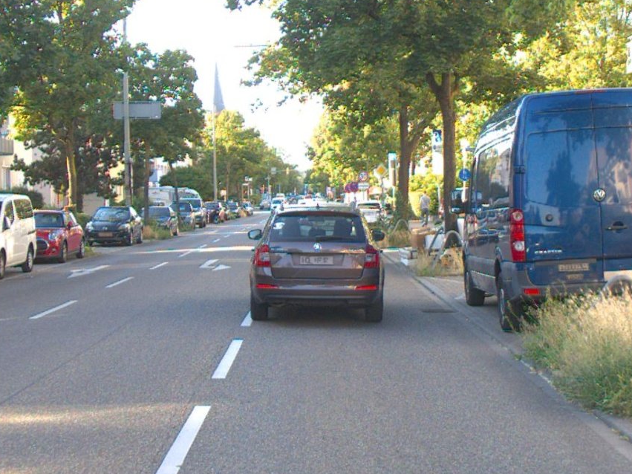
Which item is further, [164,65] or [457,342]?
[164,65]

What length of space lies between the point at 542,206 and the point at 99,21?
25.4 meters

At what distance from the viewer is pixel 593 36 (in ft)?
158

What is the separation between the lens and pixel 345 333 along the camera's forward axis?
14.3 metres

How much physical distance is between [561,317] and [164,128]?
144 feet

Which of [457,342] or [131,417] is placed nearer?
[131,417]

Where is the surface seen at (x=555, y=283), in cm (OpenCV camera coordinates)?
(263, 48, 1318)

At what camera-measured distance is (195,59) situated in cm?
5550

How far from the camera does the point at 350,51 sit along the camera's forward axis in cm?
2454

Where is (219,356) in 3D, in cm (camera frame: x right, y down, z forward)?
(-97, 113, 1199)

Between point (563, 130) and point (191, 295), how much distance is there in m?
8.07

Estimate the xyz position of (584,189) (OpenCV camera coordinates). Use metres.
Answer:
(2.94, -0.49, 13.14)

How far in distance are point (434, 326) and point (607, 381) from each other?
6.11 metres

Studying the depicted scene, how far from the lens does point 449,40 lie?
24.4 metres

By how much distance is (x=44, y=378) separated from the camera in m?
10.4

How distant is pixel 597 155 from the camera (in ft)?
43.1

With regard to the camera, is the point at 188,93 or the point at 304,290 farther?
the point at 188,93

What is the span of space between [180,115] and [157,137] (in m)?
1.64

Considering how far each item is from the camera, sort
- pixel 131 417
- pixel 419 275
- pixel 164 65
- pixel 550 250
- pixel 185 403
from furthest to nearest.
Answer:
pixel 164 65
pixel 419 275
pixel 550 250
pixel 185 403
pixel 131 417

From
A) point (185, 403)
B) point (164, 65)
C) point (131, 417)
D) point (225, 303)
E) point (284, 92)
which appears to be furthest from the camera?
point (164, 65)

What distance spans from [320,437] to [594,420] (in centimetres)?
215

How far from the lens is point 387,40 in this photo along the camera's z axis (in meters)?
24.5

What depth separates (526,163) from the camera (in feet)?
43.2
